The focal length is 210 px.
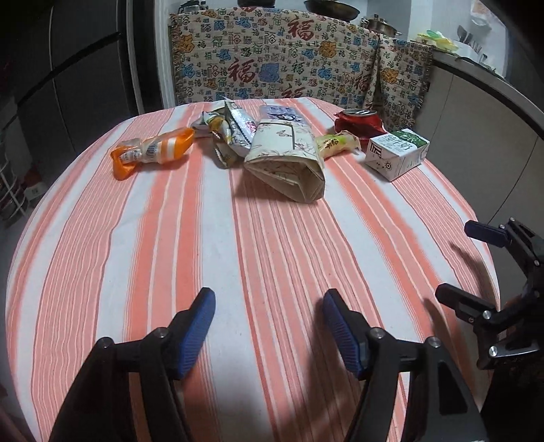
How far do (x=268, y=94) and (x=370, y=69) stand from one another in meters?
0.544

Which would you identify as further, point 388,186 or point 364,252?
point 388,186

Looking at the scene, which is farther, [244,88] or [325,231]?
[244,88]

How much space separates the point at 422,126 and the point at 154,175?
968mm

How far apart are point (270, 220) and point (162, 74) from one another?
0.853 metres

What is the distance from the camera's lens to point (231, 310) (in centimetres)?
12.1

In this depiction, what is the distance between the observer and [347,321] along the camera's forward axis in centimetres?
8.5

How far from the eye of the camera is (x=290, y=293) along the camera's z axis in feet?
0.424

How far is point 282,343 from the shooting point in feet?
0.362

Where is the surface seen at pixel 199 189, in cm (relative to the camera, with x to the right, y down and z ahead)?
(-6.6, -4.2, 18.5)

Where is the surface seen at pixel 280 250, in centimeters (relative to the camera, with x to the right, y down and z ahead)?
(0.8, 1.1, 14.9)

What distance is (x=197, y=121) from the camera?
23.8 cm

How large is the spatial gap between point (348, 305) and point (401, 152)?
19.2 centimetres

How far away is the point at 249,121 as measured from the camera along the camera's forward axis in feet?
0.672

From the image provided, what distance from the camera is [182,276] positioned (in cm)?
13.1

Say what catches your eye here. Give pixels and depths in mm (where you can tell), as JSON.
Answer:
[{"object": "crushed red can", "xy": [360, 122], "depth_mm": 248}, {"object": "patterned cloth", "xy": [272, 58], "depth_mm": 642}, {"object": "yellow-green wrapper", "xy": [337, 145], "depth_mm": 230}, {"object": "counter", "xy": [476, 112]}, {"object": "striped table", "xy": [204, 238], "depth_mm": 151}, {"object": "orange wrapper", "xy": [153, 151], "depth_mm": 186}]

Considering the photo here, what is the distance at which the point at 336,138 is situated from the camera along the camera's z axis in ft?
0.758

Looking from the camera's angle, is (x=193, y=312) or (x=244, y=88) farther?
(x=244, y=88)
